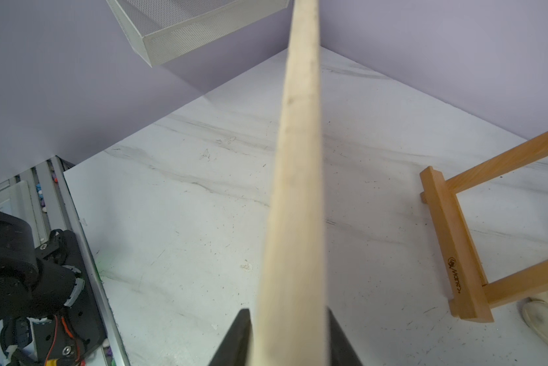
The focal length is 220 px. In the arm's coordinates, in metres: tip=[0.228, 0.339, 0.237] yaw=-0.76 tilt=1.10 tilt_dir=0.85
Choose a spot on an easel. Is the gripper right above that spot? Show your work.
Easel: pixel (479, 295)
Going straight down, the gripper lands at: (293, 352)
Error right in the picture ≈ 0.208 m
Error up in the picture ≈ 0.048 m
Picture right, in the arm's axes = (cos(yaw), sin(yaw)) = (cos(-0.76), sin(-0.76)) = (0.725, -0.689)
Picture up, in the arm's axes = (-sin(yaw), cos(yaw)) = (0.689, 0.725)
Move = error right × picture right + error up × picture up = 0.208 × (0.725, -0.689) + 0.048 × (0.689, 0.725) = (0.184, -0.109) m
New position = tip + move = (0.228, 0.339) + (0.184, -0.109) = (0.412, 0.230) m
Length of the move = √(0.184² + (-0.109)²) = 0.214 m
Lined up (within 0.02 m)? 0.214 ≥ 0.02, so no
